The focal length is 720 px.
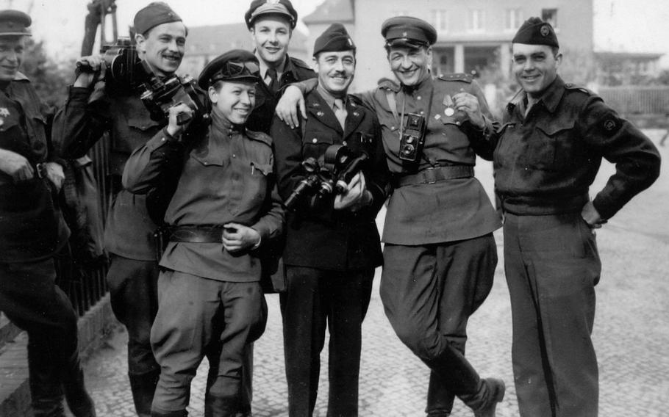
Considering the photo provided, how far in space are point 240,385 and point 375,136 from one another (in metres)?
1.61

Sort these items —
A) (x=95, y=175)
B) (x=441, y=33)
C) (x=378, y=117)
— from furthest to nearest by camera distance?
(x=441, y=33) > (x=95, y=175) > (x=378, y=117)

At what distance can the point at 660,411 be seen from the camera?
14.8 ft

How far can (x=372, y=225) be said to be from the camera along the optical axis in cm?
410

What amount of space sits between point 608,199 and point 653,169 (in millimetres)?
266

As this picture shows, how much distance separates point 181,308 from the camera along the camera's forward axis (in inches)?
142

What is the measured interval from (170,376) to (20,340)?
2184 mm

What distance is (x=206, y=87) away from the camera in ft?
12.9

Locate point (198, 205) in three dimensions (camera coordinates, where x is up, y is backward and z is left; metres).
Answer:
(0.01, -3.71, 0.70)

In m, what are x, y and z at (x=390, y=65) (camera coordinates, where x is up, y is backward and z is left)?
(0.86, -4.32, -0.34)

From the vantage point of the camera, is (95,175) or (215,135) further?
(95,175)

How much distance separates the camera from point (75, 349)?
13.9ft

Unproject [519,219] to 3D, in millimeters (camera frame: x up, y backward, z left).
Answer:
(-62, -3922, -1011)

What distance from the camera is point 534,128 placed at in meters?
3.90

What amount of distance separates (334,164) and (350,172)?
9 centimetres

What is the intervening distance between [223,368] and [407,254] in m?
1.24

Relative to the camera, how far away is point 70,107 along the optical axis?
387 centimetres

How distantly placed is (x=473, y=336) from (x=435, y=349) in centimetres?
224

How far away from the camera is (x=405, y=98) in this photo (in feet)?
14.1

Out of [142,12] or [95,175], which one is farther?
[95,175]

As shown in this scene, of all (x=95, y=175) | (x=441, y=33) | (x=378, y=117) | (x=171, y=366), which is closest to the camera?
(x=171, y=366)

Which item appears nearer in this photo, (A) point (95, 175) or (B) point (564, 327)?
(B) point (564, 327)

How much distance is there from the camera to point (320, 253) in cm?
387
